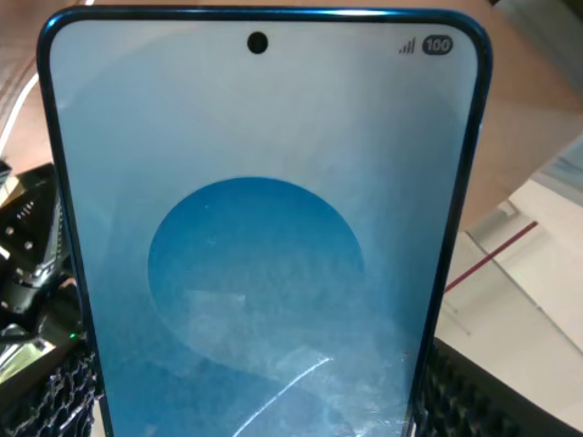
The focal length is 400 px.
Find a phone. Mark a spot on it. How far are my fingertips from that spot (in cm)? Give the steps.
Where the fingertips would meet: at (253, 358), depth ≈ 9.5 cm
Phone: at (264, 127), depth ≈ 6.9 cm
Forward = object depth - fingertip depth = 6.9 - 9.5 = -2.6 cm
Right of the fingertips ≈ 0.2 cm
Down from the fingertips ≈ -4.9 cm
Total distance = √(forward² + right² + down²) = √((-2.6)² + 0.2² + (-4.9)²) = 5.6 cm
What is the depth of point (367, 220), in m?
0.074
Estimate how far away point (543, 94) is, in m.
0.773
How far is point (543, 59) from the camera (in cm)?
75.8
